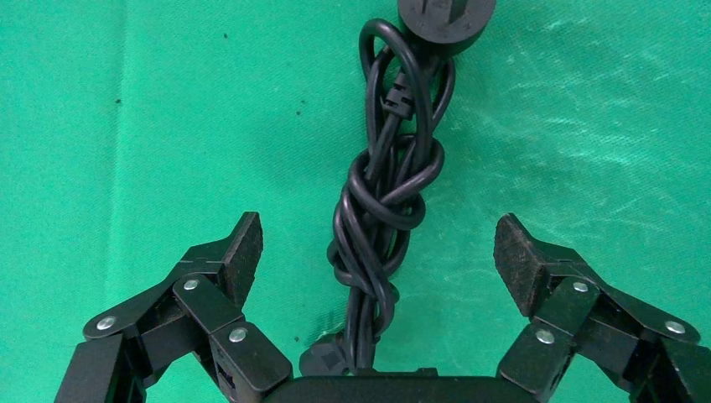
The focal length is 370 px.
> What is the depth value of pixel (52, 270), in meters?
0.244 m
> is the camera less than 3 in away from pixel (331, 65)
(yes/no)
no
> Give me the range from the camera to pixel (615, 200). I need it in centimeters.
18.1 cm
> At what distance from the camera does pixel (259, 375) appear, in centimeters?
7.5 cm
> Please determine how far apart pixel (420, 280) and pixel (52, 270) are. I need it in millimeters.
244 mm
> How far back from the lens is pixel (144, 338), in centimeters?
9.5 cm
